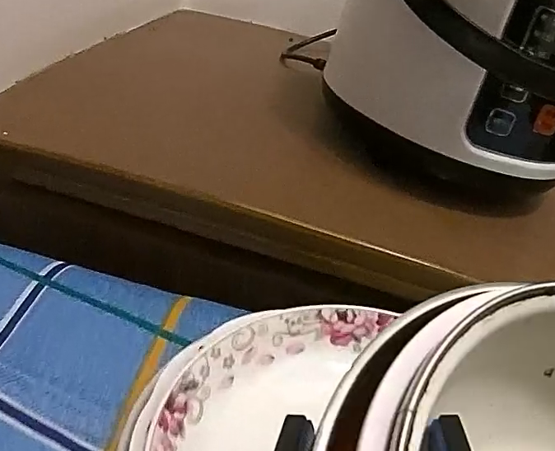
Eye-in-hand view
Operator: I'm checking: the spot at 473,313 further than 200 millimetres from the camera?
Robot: No
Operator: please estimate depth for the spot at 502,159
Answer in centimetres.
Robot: 30.2
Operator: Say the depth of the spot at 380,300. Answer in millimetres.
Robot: 293
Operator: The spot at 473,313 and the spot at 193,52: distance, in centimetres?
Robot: 44.8
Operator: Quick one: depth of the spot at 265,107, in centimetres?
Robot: 40.1
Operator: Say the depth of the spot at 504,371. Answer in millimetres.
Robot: 115
